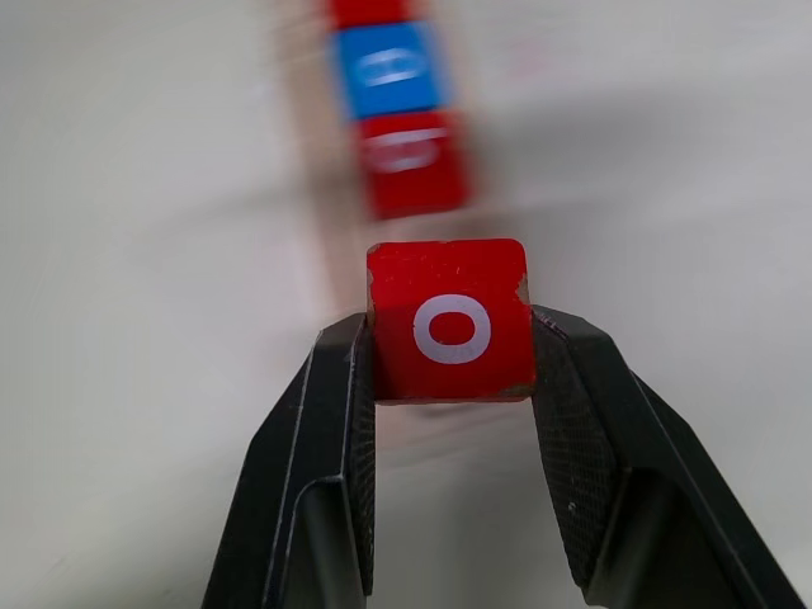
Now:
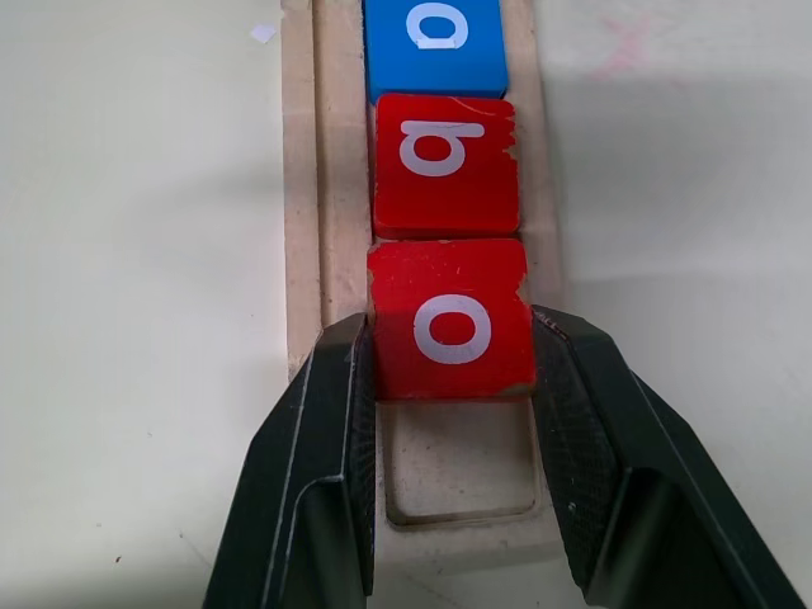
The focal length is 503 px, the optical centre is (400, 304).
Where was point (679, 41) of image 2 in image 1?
[585, 57]
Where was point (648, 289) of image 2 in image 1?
[592, 247]
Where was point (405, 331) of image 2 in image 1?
moved
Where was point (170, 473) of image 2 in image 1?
hidden
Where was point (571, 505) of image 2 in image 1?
on the gripper
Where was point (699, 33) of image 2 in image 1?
[600, 49]
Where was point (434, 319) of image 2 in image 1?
moved
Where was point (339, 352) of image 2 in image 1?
on the gripper
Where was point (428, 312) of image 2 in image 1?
moved
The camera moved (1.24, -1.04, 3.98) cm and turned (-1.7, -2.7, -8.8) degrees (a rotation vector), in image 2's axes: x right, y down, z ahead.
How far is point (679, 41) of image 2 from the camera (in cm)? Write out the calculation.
Same point in image 1: (585, 57)
Lens distortion: small
Without the rotation = (585, 57) rotated by (1.7, 2.7, 8.8) degrees = (654, 67)
Parallax in y = 67 - 41 = 26 px
Pixels from centre = 67 - 304 = -237 px
Depth = (focal length * move down - pixels from centre * move ahead) / parallax = (503 * (-1.04) - (-237) * 3.98) / 26 = (-523.12 - (-943.26)) / 26 = 420.14 / 26 = 16.2 cm
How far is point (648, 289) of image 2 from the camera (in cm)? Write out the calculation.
Same point in image 1: (592, 247)
Lens distortion: small
Without the rotation = (592, 247) rotated by (1.7, 2.7, 8.8) degrees = (628, 263)
Parallax in y = 263 - 289 = -26 px
Pixels from centre = 263 - 304 = -41 px
Depth = (focal length * move down - pixels from centre * move ahead) / parallax = (503 * (-1.04) - (-41) * 3.98) / (-26) = (-523.12 - (-163.18)) / (-26) = -359.94 / (-26) = 13.8 cm
